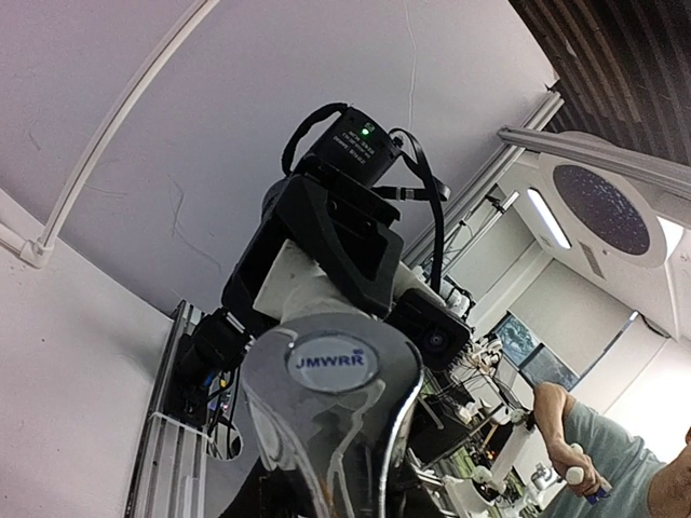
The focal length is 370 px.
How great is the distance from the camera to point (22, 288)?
413 mm

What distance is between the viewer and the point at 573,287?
4.435 m

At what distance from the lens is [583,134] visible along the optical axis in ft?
7.465

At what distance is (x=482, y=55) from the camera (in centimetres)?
61.9

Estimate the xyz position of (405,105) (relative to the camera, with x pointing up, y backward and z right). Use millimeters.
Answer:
(274, -640, 129)

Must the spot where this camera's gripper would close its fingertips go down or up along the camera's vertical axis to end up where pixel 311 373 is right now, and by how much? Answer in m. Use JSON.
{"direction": "up", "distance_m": 0.028}

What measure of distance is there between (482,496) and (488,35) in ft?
3.509

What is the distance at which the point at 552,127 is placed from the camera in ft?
8.563

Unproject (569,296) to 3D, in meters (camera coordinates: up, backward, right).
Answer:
(-0.613, -4.430, 3.273)

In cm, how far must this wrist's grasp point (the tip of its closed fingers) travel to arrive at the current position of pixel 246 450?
53.1

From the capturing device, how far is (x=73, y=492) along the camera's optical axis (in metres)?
0.269

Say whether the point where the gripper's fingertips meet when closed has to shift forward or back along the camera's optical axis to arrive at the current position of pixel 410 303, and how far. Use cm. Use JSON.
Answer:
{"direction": "forward", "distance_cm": 11.7}

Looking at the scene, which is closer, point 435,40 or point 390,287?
point 390,287

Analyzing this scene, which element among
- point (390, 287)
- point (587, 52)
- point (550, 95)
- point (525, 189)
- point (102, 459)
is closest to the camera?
point (390, 287)

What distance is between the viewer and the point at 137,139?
1.873 feet

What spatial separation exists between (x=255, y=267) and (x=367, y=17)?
58.0 centimetres

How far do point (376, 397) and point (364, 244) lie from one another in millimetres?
115

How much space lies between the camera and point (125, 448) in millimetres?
373

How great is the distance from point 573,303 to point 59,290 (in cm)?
537.4

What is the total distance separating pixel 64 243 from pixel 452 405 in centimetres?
283.7

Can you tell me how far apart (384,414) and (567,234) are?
4.553 metres

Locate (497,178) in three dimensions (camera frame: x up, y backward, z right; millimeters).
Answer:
(152, -697, 331)

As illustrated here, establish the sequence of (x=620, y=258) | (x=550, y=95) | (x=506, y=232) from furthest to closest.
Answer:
(x=506, y=232), (x=620, y=258), (x=550, y=95)

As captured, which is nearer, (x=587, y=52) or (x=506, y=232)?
(x=587, y=52)

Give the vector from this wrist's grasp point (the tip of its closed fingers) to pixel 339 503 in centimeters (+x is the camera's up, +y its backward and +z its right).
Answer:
(0.6, 3.7, 0.0)

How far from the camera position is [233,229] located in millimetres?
678
